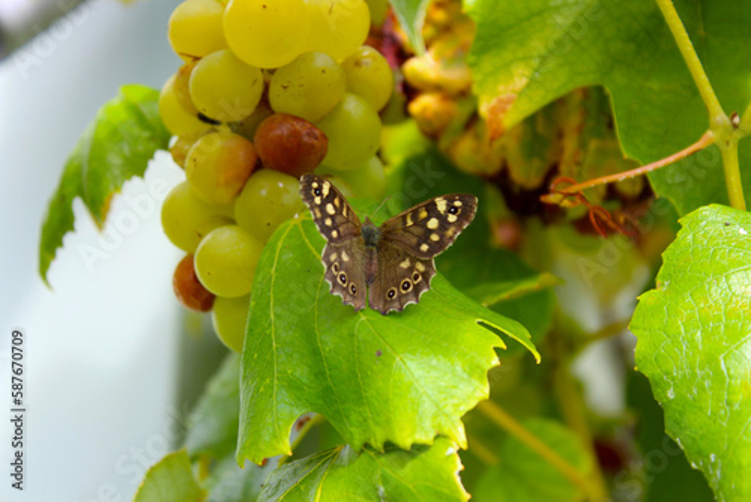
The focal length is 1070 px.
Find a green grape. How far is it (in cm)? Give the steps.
Position in the image: (308, 86)
Opposite edges: (269, 101), (343, 74)
Size in the image = sqrt((343 - 269)^2 + (101 - 74)^2) = 79 px
True size: about 2.0 cm
Distance = focal length * true size / size in the image = 1070 * 2.0 / 79 = 27.1 cm
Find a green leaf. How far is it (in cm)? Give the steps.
Position in the image: (358, 355)
Opposite edges: (247, 343), (535, 352)
Size in the image = sqrt((535 - 247)^2 + (352 - 343)^2) = 288 px
True size: about 6.6 cm
Distance = focal length * true size / size in the image = 1070 * 6.6 / 288 = 24.5 cm
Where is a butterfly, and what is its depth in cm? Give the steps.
Position in the image: (383, 245)
Opposite edges: (326, 244), (449, 245)
Size in the image = sqrt((449 - 326)^2 + (245 - 244)^2) = 123 px
True size: about 2.8 cm
Distance = focal length * true size / size in the image = 1070 * 2.8 / 123 = 24.4 cm
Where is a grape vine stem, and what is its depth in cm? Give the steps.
Position in the image: (643, 169)
Opposite edges: (560, 193), (714, 140)
Size in the image = sqrt((714 - 560)^2 + (193 - 140)^2) = 163 px
True size: about 3.9 cm
Distance = focal length * true size / size in the image = 1070 * 3.9 / 163 = 25.6 cm
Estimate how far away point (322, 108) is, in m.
0.275
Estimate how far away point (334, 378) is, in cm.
24.9
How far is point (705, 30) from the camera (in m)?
0.287
